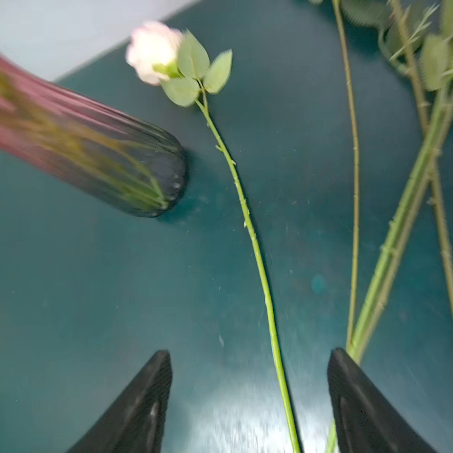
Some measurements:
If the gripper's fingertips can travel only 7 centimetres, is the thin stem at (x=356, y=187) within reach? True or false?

False

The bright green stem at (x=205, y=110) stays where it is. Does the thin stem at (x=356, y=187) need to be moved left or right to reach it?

Left

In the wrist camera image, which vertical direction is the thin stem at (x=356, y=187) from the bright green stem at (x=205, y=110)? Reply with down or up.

Down

